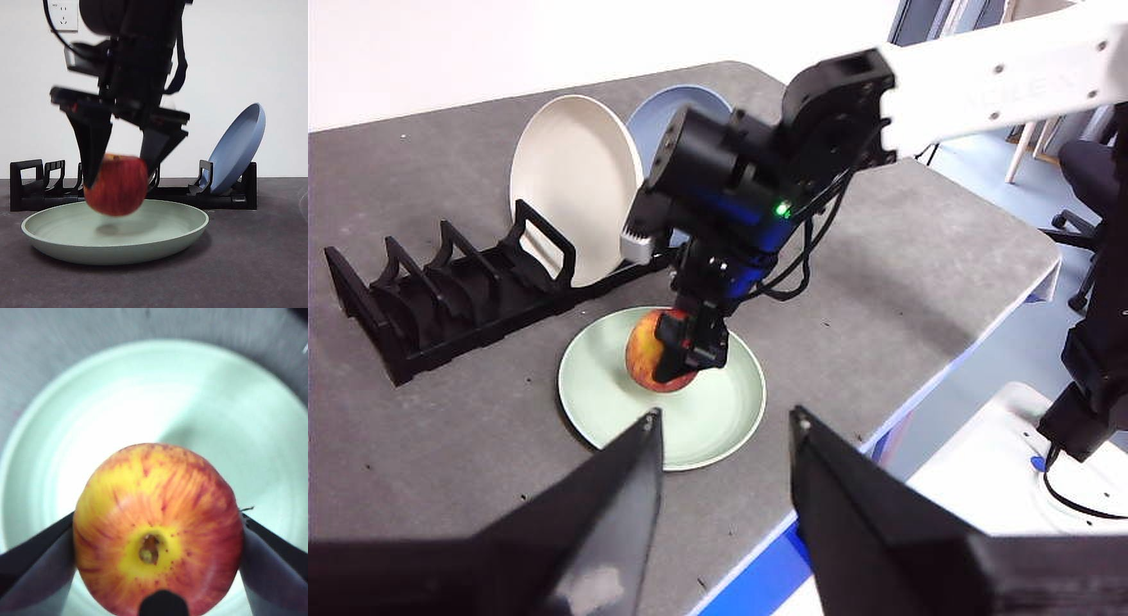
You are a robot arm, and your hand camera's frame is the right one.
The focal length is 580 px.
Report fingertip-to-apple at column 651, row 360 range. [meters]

0.394m

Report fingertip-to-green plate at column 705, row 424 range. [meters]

0.439m

